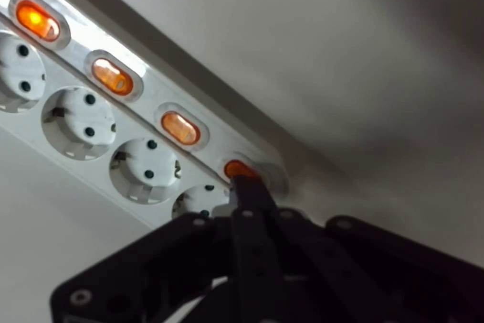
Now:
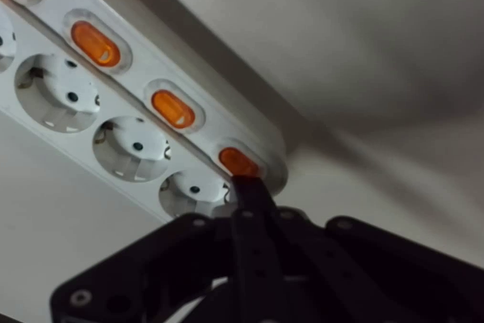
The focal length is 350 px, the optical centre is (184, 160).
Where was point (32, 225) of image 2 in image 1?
[19, 279]
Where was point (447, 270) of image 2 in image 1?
on the gripper
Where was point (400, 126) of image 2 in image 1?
[355, 158]
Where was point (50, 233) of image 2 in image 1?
[37, 286]
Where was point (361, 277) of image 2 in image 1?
on the gripper
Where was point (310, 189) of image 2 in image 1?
hidden
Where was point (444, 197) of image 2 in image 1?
[408, 225]
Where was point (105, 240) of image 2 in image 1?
hidden
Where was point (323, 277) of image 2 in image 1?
on the gripper
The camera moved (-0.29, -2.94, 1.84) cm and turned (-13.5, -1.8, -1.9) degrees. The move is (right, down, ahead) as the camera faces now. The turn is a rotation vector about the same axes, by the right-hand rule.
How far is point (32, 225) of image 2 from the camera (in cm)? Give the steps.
In image 1: (19, 279)
Lens distortion: small
Without the rotation = (19, 279) rotated by (13.5, 1.8, 1.9) degrees = (37, 186)
Disparity in y = 186 − 225 = -39 px
Pixels from centre = 186 − 160 = 26 px
Depth = (focal length × move down − pixels from centre × move ahead) ÷ disparity = (350 × (-2.94) − 26 × 1.84) ÷ (-39) = (-1029 − 47.84) ÷ (-39) = -1076.84 ÷ (-39) = 27.6 cm
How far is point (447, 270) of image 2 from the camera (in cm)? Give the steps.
In image 1: it moves with the camera, so can't triangulate
Depth ≈ 9.8 cm
